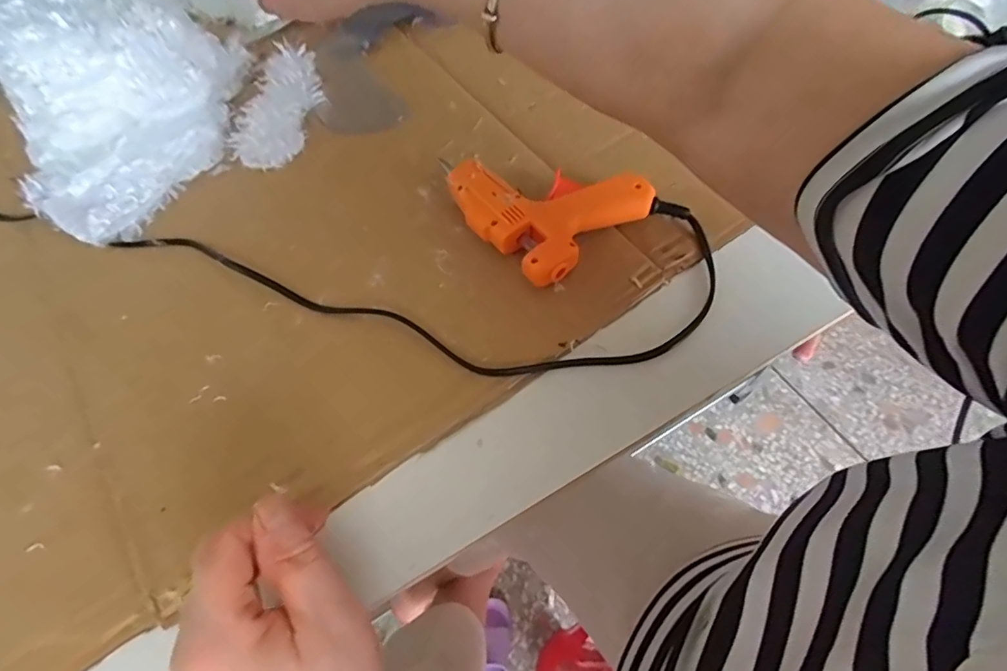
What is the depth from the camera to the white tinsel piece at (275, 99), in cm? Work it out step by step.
Edges: (305, 45), (245, 166)
Actual span across the view ≈ 11.2 cm
Span in pixels = sqrt((305 - 245)^2 + (166 - 45)^2) = 135 px
Focal length ≈ 520 px
Depth = focal length * actual span / span in pixels = 520 * 11.2 / 135 = 43.1 cm
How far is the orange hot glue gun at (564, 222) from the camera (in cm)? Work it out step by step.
Edges: (446, 177), (657, 196)
Actual span across the view ≈ 14.9 cm
Span in pixels = sqrt((657 - 446)^2 + (196 - 177)^2) = 212 px
Depth = focal length * actual span / span in pixels = 520 * 14.9 / 212 = 36.5 cm
